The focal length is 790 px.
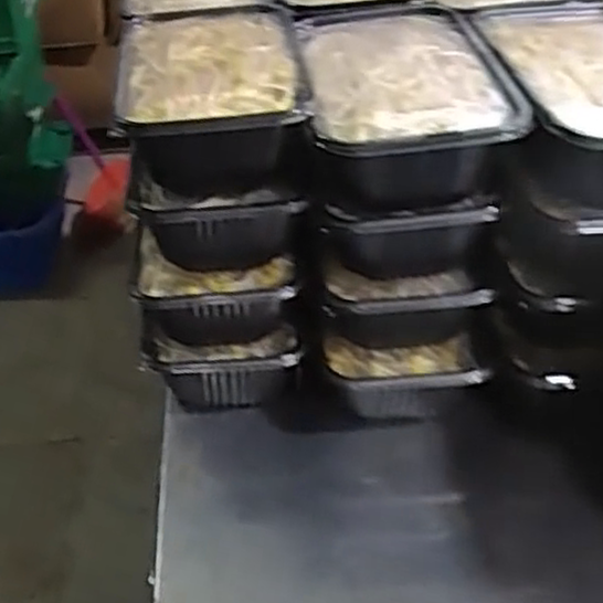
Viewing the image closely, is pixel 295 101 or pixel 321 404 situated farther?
pixel 321 404

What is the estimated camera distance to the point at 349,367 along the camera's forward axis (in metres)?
0.592

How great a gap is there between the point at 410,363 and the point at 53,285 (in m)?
1.603

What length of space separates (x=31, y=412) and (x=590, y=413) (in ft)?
4.464

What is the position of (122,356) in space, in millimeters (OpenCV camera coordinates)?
(-413, 123, 1801)

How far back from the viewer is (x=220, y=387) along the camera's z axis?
61.1cm

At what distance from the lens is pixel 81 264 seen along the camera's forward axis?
213.1 centimetres

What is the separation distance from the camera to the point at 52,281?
2.034 metres

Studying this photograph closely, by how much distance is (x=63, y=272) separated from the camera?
207.1cm

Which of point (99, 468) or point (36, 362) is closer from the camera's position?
point (99, 468)

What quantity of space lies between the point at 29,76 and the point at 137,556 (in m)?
1.227

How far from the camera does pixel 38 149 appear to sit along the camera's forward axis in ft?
6.677

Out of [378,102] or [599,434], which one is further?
[599,434]

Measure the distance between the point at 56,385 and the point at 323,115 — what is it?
4.672 feet

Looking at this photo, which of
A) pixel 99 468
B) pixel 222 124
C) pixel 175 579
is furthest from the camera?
pixel 99 468

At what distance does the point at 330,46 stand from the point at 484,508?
0.337 meters

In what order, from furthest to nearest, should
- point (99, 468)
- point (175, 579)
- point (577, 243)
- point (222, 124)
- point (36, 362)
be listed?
point (36, 362) > point (99, 468) > point (577, 243) > point (175, 579) > point (222, 124)

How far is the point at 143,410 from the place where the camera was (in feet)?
5.547

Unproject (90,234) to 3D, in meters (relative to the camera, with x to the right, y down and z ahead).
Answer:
(-0.615, -0.192, 2.229)

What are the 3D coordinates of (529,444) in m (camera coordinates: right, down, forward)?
(0.162, 0.100, 0.610)

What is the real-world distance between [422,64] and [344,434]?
0.278 meters

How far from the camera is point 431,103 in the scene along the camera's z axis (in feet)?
1.555

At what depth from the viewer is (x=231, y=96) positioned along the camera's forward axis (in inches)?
18.65
